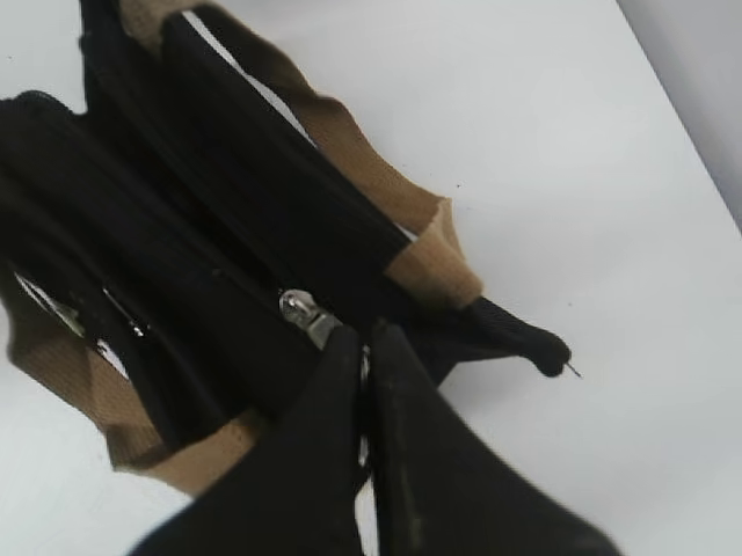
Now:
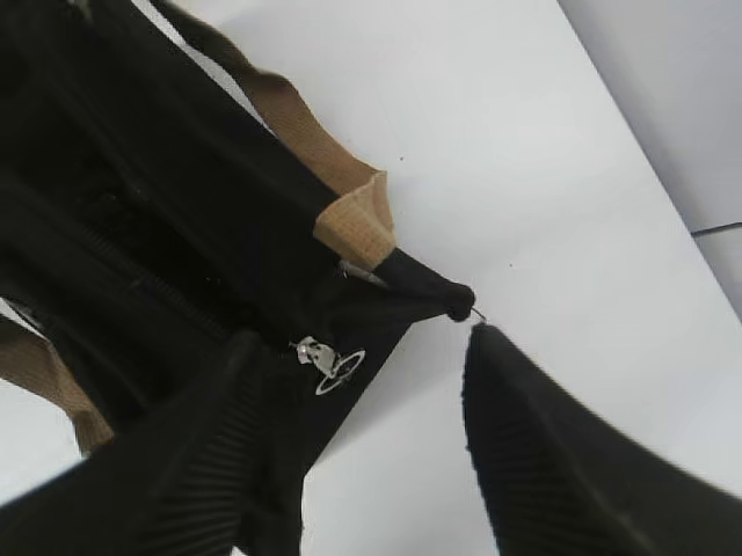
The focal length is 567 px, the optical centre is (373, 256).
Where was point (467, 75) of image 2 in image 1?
[525, 91]
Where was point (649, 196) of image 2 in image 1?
[713, 228]
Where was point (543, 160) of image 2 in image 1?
[600, 184]
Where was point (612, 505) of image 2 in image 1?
on the gripper
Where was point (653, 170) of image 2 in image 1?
[718, 201]
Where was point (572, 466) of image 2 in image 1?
on the gripper
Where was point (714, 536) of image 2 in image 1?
on the gripper
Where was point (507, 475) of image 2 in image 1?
on the gripper
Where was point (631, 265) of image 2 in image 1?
[689, 300]
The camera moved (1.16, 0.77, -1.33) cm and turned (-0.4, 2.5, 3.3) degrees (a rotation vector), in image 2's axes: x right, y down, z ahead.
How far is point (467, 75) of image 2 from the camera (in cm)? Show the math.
In image 1: (525, 91)
Lens distortion: small
Without the rotation = (525, 91) rotated by (0.4, -2.5, -3.3) degrees = (489, 81)
Shift in x = 489 - 467 = 22 px
Pixels from centre = 489 - 373 = 116 px
Depth = (focal length · move right - pixels from centre · move ahead) / shift = (567 · 1.16 - 116 · (-1.33)) / 22 = (657.72 - (-154.28)) / 22 = 812 / 22 = 36.9 cm
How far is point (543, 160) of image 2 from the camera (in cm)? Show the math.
In image 1: (600, 184)
Lens distortion: small
Without the rotation = (600, 184) rotated by (0.4, -2.5, -3.3) degrees = (567, 169)
Shift in x = 567 - 543 = 24 px
Pixels from centre = 567 - 373 = 194 px
Depth = (focal length · move right - pixels from centre · move ahead) / shift = (567 · 1.16 - 194 · (-1.33)) / 24 = (657.72 - (-258.02)) / 24 = 915.74 / 24 = 38.2 cm
